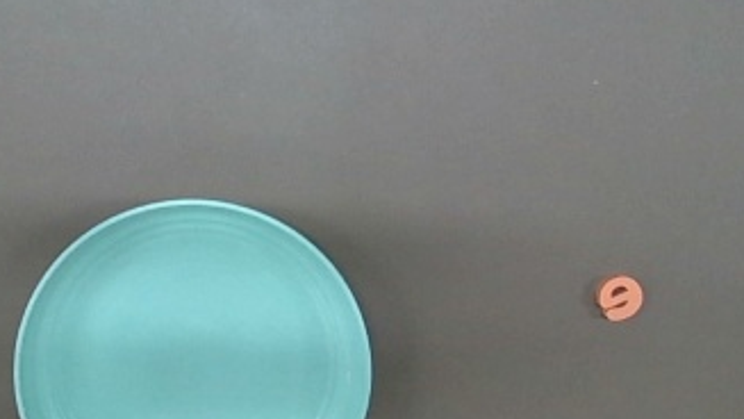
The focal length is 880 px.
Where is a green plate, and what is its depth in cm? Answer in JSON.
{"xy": [194, 365], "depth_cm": 51.2}
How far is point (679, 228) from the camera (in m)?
0.51
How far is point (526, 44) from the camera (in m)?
0.50
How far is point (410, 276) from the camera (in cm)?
51.3
